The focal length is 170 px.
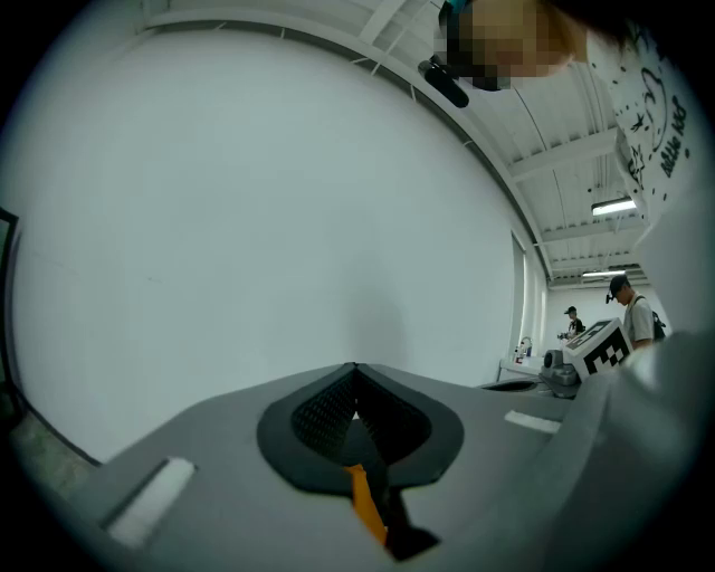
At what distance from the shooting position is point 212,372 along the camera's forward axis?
1.153ft

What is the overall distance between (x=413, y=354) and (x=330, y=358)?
376 millimetres

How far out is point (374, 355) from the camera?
1.939 ft

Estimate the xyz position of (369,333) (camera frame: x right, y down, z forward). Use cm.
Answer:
(4.3, 17.8, 58.7)

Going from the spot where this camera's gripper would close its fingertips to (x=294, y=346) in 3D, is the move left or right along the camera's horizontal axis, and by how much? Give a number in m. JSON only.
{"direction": "left", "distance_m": 0.195}

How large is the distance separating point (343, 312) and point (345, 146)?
2.191 feet

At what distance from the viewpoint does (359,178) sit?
1.997 feet

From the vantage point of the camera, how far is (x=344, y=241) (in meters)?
0.57

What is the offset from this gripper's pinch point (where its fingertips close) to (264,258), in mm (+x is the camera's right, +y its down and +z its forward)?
(-273, -125, 335)

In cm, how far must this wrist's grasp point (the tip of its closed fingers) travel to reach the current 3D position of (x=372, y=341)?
50.9

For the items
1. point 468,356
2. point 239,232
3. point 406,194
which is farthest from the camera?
point 468,356

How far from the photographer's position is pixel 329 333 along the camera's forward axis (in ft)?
1.71

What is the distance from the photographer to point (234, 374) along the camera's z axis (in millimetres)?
379

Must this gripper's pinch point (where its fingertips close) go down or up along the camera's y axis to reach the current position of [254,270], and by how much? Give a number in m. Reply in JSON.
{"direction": "up", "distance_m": 0.089}

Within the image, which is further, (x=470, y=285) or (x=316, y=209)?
(x=470, y=285)

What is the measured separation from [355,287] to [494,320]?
47.90 inches

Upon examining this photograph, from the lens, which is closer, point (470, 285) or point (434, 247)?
point (434, 247)

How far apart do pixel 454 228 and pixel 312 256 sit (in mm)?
830

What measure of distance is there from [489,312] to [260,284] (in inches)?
55.16

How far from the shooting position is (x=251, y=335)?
41.5 centimetres

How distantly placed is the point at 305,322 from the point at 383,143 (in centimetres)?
88.3

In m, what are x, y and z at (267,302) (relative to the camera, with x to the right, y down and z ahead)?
(-0.253, 0.052, 0.442)

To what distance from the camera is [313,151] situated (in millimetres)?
526

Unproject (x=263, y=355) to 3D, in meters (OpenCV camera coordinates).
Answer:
(-0.268, 0.206, 0.424)

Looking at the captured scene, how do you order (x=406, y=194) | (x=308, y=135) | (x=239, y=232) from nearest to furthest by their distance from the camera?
(x=239, y=232), (x=308, y=135), (x=406, y=194)

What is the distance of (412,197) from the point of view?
0.74 meters
